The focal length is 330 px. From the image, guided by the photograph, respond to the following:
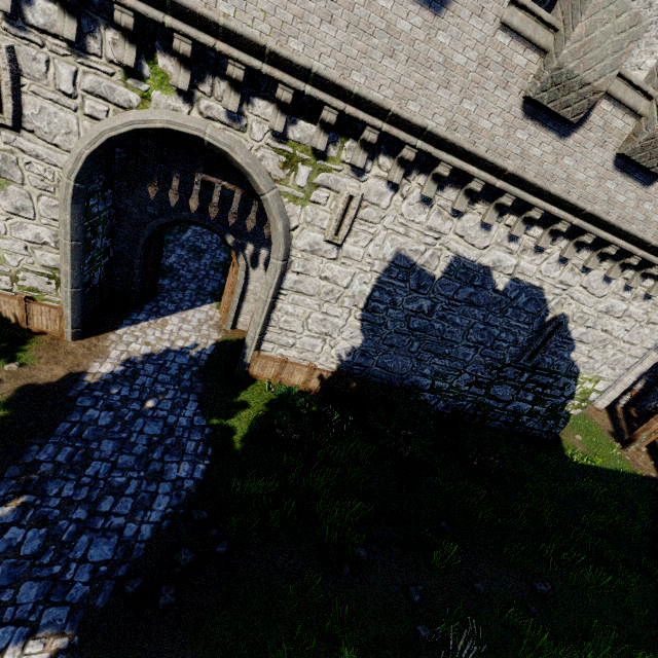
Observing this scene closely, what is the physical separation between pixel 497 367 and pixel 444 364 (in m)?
2.13

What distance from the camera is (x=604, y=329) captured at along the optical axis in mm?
11844

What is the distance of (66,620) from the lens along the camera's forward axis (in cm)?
512

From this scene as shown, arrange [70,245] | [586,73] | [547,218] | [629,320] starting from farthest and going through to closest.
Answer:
[629,320]
[547,218]
[70,245]
[586,73]

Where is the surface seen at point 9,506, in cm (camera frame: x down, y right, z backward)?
(323, -581, -599)

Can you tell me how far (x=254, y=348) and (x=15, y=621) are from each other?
275 inches

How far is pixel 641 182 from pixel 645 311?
536 centimetres

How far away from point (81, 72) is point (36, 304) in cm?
587

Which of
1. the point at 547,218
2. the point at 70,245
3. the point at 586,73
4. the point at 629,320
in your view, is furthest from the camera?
the point at 629,320

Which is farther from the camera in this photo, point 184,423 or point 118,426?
point 184,423

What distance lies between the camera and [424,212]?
8.82 meters

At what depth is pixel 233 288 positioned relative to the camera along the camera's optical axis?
479 inches

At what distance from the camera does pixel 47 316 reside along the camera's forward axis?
29.8ft

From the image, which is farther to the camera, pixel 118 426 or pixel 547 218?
pixel 547 218

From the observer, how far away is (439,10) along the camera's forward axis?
622 centimetres

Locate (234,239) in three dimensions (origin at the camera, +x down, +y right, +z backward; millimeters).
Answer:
(-3006, -3143, -10992)

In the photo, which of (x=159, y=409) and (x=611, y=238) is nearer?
(x=159, y=409)

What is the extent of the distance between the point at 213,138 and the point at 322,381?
25.5ft

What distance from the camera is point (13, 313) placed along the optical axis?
29.3 ft

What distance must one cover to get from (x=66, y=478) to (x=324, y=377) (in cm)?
715

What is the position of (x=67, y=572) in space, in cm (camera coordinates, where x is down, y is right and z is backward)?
(412, -443, -557)

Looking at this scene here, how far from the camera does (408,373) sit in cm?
1199

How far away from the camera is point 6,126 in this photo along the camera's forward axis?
6816 mm
